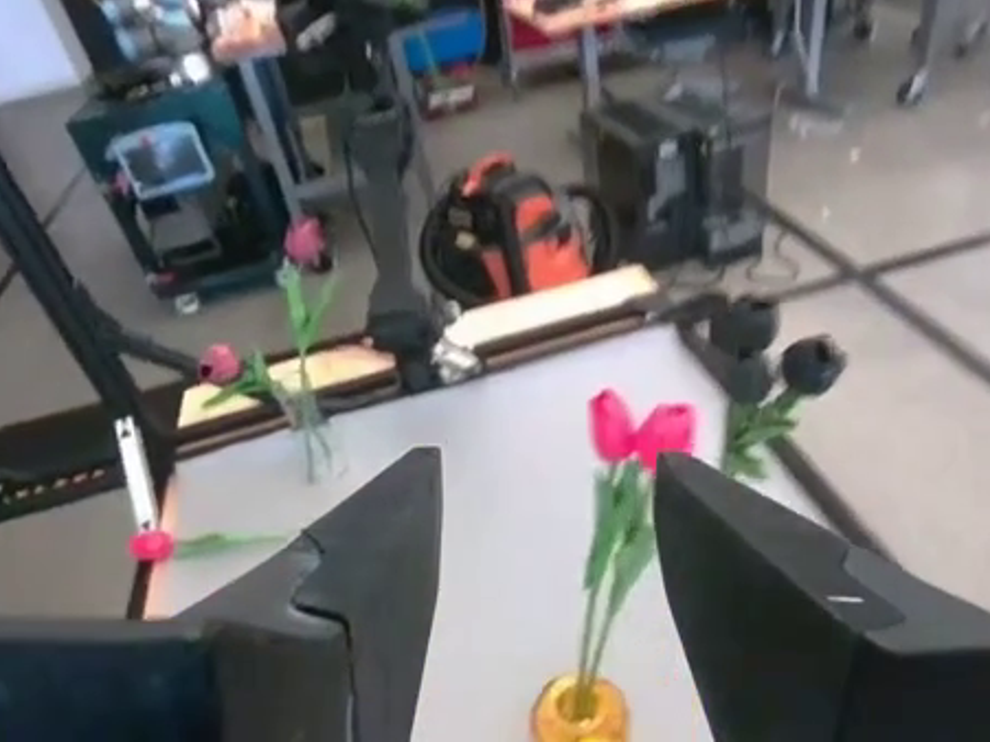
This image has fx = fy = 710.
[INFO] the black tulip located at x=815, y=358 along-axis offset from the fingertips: 0.323 metres
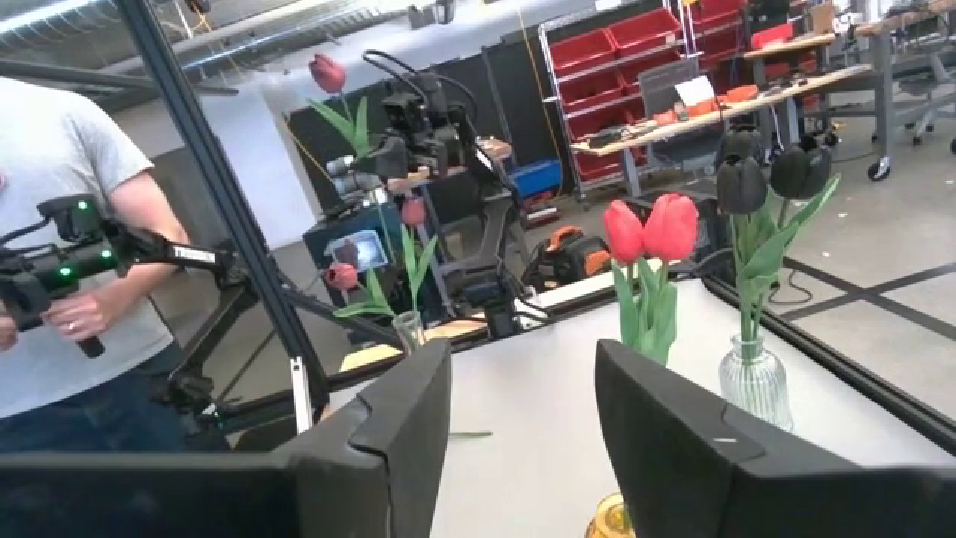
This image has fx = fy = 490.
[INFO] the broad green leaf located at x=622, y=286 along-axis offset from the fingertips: 0.239 metres
